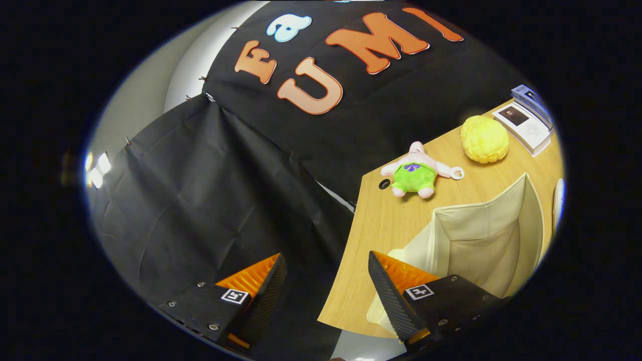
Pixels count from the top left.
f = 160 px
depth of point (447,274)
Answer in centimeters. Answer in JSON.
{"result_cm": 21.5}
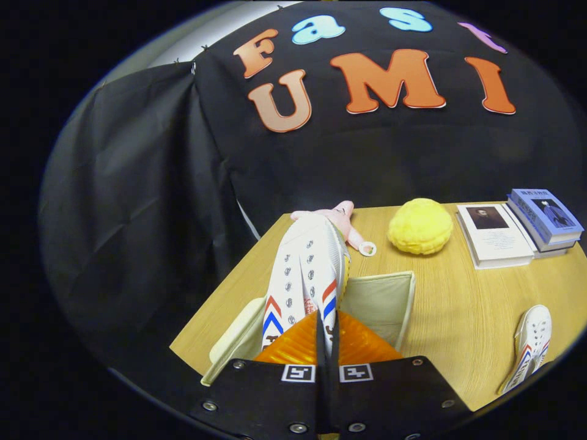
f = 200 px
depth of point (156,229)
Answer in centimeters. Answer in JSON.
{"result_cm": 72.7}
